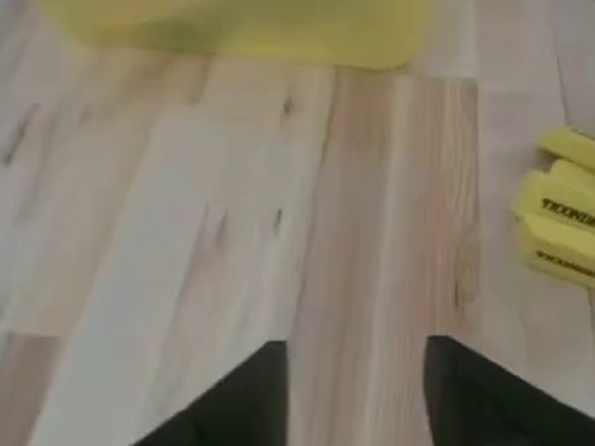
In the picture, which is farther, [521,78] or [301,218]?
[521,78]

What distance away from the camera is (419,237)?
10.06 inches

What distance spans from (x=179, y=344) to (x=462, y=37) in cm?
24.0

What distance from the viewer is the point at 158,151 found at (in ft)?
1.01

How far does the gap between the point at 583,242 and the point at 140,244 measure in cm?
19.7

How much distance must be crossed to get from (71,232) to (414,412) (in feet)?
0.61

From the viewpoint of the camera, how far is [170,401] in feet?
0.73

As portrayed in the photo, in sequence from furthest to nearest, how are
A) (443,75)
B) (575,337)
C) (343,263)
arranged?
(443,75)
(343,263)
(575,337)

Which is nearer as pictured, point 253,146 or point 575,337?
point 575,337

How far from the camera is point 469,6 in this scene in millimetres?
353

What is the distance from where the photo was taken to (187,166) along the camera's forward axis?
299mm

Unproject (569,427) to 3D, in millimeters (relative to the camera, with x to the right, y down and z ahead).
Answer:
(34, 25, 66)

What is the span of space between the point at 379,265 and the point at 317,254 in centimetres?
2.9

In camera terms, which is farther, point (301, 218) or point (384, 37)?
point (384, 37)

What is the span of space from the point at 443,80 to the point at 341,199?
100mm

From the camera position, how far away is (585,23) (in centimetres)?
33.1

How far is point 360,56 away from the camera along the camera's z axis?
32.0 cm

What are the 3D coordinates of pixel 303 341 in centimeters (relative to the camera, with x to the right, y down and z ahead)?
(0.3, 5.0, 23.2)

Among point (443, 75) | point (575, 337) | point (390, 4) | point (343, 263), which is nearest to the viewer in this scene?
point (575, 337)

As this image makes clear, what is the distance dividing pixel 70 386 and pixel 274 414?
0.596 ft

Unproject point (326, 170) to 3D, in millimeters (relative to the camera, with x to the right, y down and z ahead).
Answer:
(15, -26, 287)

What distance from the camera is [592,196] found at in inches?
9.52

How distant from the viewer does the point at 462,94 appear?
308 millimetres
